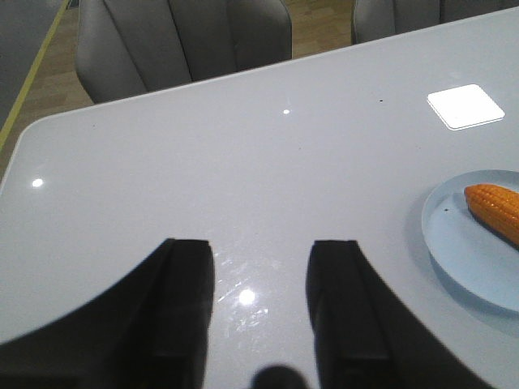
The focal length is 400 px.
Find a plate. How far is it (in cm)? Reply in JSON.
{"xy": [478, 259], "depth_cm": 43.7}
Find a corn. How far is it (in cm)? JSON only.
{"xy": [492, 203], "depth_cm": 44.4}
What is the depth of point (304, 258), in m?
0.470
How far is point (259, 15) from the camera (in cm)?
92.7
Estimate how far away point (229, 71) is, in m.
1.043
